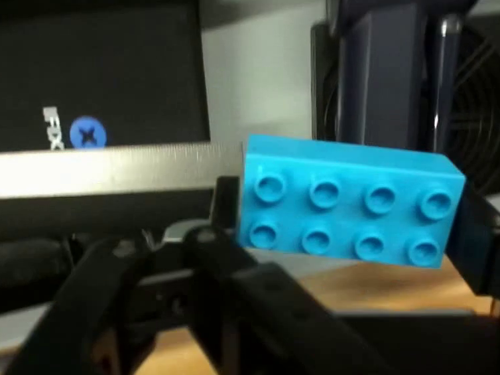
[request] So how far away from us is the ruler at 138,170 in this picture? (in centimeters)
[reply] about 28.3 centimeters
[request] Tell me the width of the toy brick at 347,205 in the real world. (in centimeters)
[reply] about 3.6 centimeters
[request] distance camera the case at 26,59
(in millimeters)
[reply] about 271 millimeters
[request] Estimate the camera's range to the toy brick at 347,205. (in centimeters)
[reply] about 14.5 centimeters
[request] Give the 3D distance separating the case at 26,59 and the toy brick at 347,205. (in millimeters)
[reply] about 213 millimeters
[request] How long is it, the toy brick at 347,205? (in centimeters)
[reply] about 6.5 centimeters
